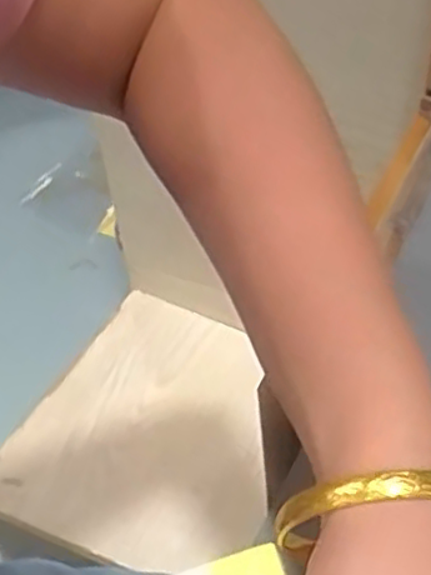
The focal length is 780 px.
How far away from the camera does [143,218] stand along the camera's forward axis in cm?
94.5

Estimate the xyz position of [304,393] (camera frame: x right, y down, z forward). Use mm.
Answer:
(26, 31, 223)

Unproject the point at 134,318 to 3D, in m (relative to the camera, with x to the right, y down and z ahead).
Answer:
(-0.094, 0.039, 0.948)

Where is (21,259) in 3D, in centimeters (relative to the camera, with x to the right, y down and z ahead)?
(-37.1, -4.9, 159.7)

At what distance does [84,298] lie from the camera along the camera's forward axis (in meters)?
1.492

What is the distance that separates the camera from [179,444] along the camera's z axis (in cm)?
80.7

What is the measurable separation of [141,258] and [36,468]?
28.1cm

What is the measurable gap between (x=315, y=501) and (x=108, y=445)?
0.643 metres

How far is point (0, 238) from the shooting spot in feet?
5.348

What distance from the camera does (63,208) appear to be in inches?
63.37

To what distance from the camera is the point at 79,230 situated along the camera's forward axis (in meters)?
1.569

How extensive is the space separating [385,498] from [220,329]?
74.6 centimetres

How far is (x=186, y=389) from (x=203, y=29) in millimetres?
607

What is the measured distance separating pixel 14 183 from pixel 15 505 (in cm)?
102.2

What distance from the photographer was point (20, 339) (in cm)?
153.6

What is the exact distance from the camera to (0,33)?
10.84 inches

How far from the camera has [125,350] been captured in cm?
91.5

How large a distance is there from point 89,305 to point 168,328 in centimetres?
57.9
